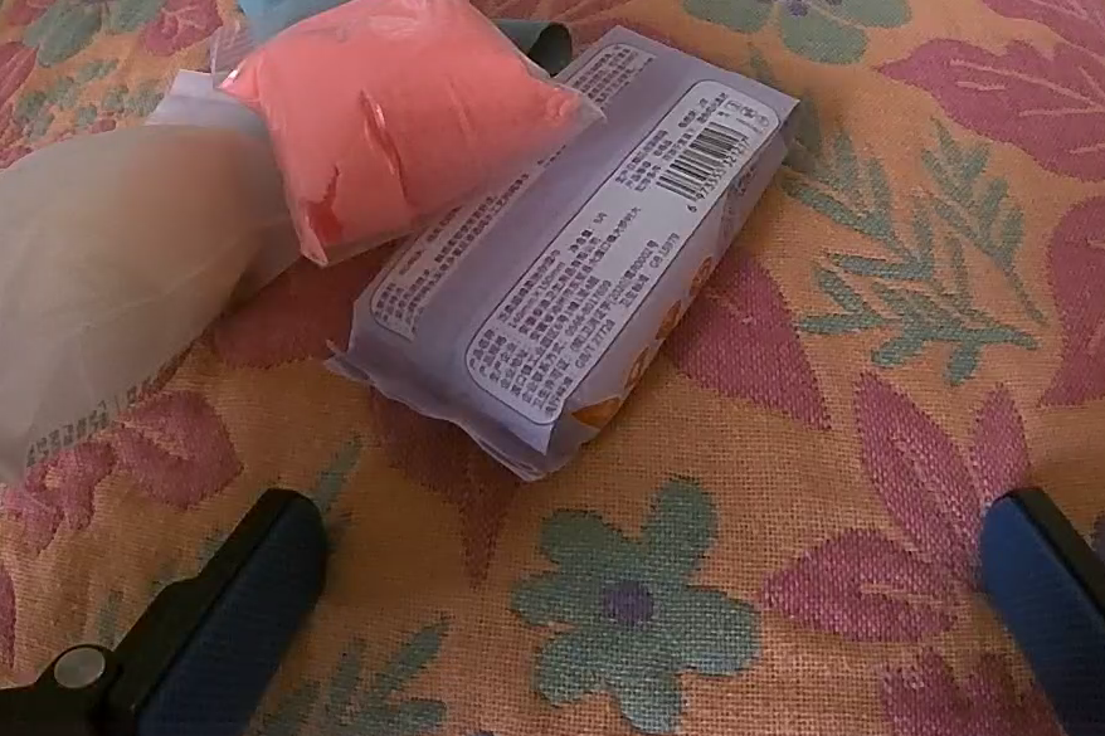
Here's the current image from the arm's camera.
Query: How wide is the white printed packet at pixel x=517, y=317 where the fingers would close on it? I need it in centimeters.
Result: Maybe 3.5 cm.
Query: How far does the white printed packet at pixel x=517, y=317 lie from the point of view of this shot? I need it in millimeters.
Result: Close to 109 mm.
